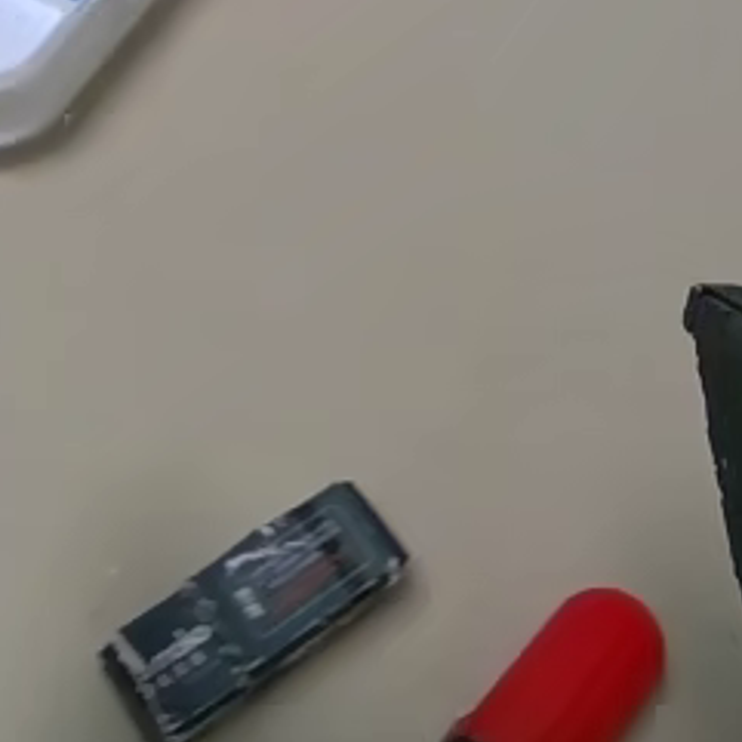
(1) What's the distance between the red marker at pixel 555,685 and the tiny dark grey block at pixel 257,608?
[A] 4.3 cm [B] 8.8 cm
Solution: A
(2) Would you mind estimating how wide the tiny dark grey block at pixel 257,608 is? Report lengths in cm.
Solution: 1.7 cm
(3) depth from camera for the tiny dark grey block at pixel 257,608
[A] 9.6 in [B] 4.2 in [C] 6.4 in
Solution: C
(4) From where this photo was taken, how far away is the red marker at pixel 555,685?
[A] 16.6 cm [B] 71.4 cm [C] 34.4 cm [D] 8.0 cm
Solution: A
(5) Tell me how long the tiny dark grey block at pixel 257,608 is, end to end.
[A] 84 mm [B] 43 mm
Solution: B
